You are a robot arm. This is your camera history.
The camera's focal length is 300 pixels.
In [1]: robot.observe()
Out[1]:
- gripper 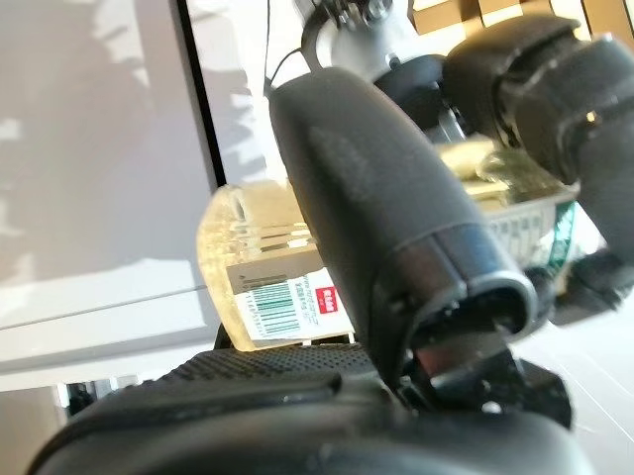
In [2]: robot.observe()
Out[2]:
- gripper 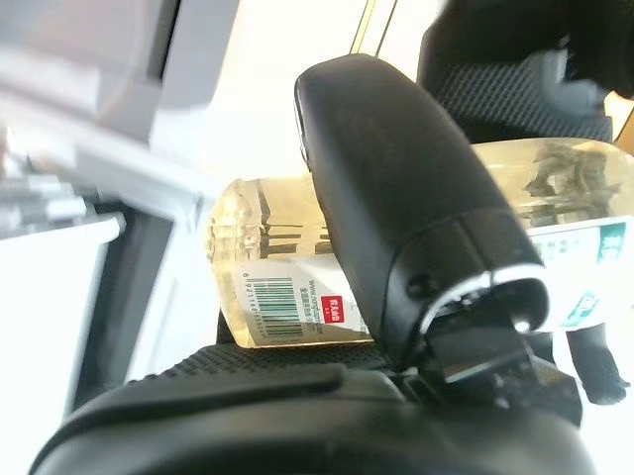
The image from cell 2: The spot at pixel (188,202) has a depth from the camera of 10.2 inches.
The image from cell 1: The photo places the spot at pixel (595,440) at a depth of 9.5 inches.
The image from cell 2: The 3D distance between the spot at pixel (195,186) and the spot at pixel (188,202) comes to 0.6 inches.
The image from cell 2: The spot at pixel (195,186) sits 10.3 inches from the camera.
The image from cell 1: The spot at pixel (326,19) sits 6.5 inches from the camera.
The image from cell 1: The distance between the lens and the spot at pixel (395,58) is 6.3 inches.
